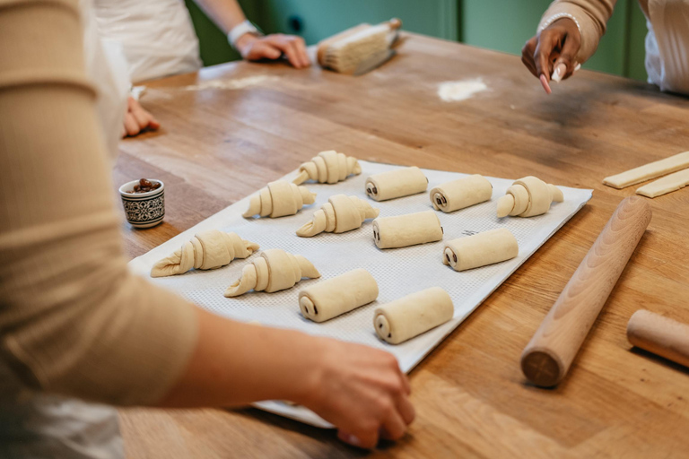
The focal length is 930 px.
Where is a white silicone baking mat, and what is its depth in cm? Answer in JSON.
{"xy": [362, 255], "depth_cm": 112.6}
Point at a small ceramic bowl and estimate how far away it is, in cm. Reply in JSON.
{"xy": [143, 204], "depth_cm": 118.6}
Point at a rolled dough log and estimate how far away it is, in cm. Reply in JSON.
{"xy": [204, 253], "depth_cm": 108.7}
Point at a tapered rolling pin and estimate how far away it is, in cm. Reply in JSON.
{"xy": [584, 295], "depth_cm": 94.9}
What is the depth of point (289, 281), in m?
1.050
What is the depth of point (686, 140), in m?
1.360
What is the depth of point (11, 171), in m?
0.648
